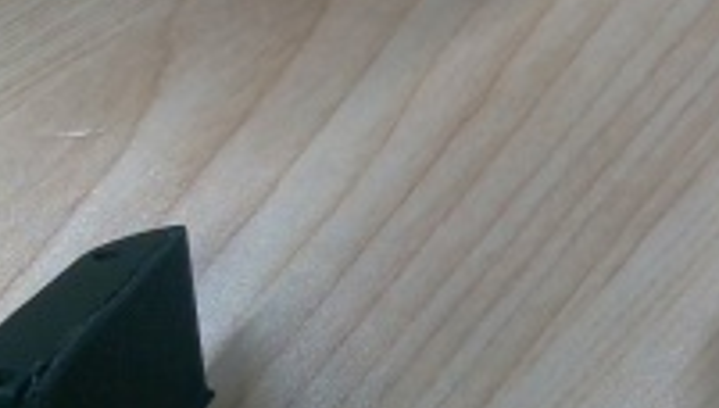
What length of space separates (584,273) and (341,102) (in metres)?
0.047

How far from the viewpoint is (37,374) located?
0.211 ft

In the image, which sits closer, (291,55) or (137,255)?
(137,255)

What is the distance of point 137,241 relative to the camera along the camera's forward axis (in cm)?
8.9

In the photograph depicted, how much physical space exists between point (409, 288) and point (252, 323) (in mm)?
22

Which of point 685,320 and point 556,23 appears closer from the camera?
point 685,320

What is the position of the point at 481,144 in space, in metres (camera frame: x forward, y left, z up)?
(0.120, -0.019, 0.009)

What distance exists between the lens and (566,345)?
0.335 feet

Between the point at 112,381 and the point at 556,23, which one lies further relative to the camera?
the point at 556,23

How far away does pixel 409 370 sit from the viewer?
0.337ft

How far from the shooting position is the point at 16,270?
0.382ft

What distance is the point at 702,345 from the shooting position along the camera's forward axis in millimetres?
100

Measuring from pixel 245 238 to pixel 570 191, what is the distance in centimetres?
4.9

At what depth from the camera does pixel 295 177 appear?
0.393ft

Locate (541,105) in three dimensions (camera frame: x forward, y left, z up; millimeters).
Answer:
(122, -29, 15)

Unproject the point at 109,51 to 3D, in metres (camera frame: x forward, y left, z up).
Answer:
(0.135, 0.041, 0.025)

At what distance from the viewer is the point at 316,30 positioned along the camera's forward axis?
0.440ft

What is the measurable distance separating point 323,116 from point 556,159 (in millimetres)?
37

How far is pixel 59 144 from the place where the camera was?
12.7cm

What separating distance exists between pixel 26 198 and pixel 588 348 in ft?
0.280

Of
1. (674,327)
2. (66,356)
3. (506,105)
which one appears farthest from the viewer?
(506,105)

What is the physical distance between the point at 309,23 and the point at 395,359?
61 millimetres

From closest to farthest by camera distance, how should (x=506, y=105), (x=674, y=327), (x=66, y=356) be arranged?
(x=66, y=356) < (x=674, y=327) < (x=506, y=105)
